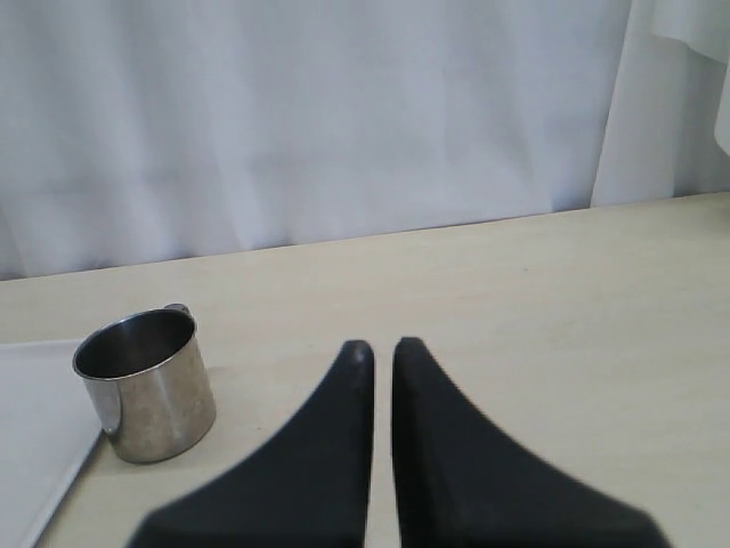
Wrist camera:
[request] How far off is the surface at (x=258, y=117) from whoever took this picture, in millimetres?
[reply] From where the picture was taken, the surface at (x=258, y=117) is about 641 mm away.
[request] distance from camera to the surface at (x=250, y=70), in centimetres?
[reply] From the viewpoint of this photo, the surface at (x=250, y=70) is 61.6 cm away.
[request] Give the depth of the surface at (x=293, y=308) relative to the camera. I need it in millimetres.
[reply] The estimated depth of the surface at (x=293, y=308) from the camera is 580 mm.
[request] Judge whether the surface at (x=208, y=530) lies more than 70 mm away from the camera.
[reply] No
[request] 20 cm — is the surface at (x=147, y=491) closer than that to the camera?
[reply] No
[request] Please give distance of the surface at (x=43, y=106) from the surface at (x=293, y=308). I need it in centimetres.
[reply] The straight-line distance between the surface at (x=43, y=106) and the surface at (x=293, y=308) is 35.2 cm.
